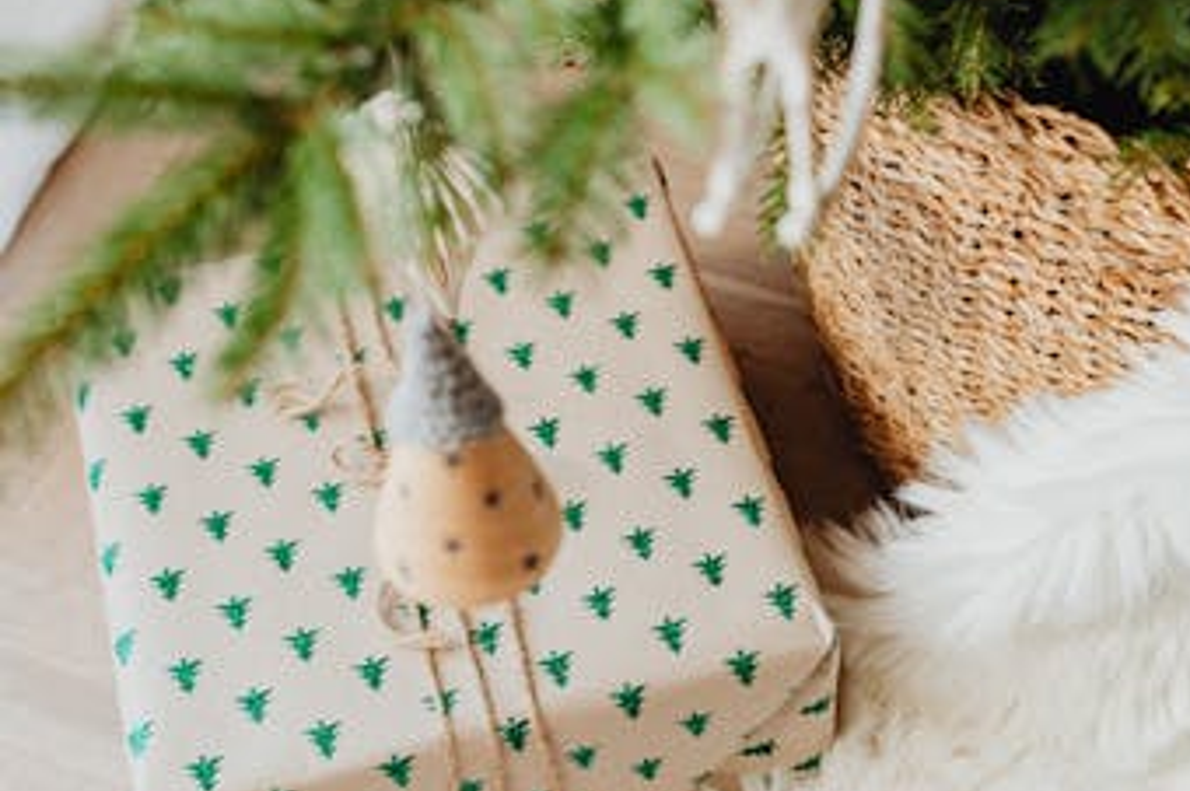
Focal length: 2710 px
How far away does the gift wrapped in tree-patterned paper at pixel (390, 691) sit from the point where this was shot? ~1.046m
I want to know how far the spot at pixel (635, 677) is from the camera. ~1.061m
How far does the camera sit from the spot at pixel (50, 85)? ~0.711m
